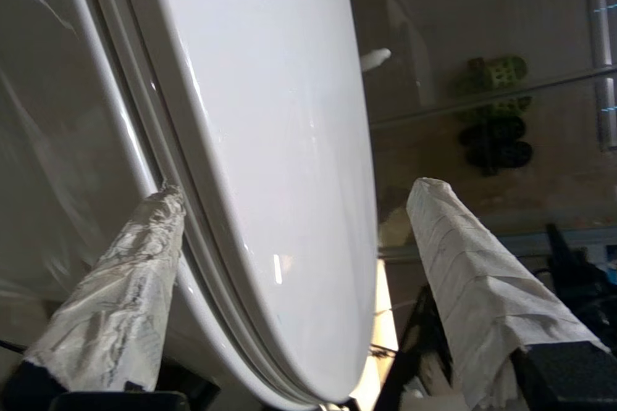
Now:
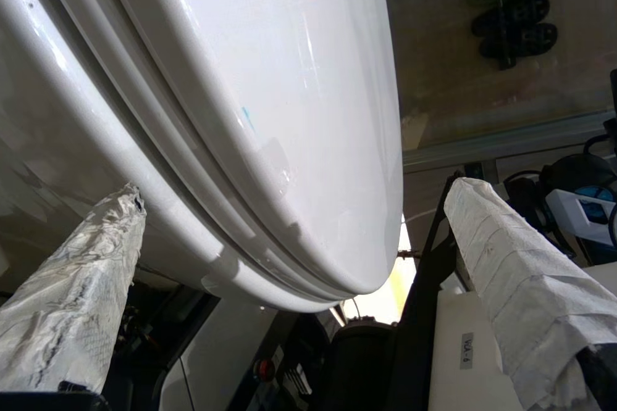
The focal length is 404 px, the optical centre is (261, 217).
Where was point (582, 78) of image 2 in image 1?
[555, 191]
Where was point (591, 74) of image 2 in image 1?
[562, 189]
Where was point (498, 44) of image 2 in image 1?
[482, 154]
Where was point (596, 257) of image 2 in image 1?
hidden
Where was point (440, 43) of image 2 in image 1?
[432, 148]
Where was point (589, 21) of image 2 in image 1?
[559, 144]
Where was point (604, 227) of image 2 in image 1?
hidden
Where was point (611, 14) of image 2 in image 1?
[577, 141]
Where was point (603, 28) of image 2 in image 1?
[571, 152]
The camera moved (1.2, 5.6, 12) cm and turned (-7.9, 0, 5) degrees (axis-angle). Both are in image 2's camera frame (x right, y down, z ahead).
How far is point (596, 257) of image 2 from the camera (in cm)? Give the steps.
Same point in image 1: hidden, so can't triangulate
Estimated depth: about 48.7 cm
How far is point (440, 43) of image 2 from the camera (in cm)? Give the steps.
Same point in image 1: (432, 148)
Lens distortion: small
Corrected for the turn = (432, 148) rotated by (7.9, 0, -5) degrees = (429, 74)
Shift in y = 74 - 43 = 31 px
Pixels from centre = 74 - 217 = -143 px
Depth = (focal length * move down - pixels from centre * move ahead) / shift = (404 * 5.6 - (-143) * 12) / 31 = (2262.4 - (-1716)) / 31 = 3978.4 / 31 = 128.3 cm
